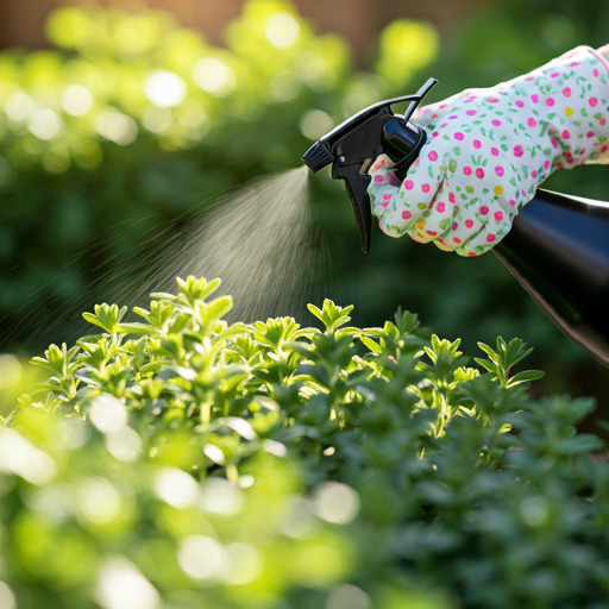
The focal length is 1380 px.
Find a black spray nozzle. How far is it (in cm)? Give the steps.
Location: (366, 149)
Opposite edges: (346, 186), (429, 79)
Apparent size = √((429 − 346)² + (186 − 79)²) = 135 px
Real size ≈ 9.0 cm
Distance from the camera = focal length × real size / apparent size = 1380 × 9.0 / 135 = 92.0 cm
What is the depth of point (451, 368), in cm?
82.8
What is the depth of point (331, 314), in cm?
84.7
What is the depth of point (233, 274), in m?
1.208
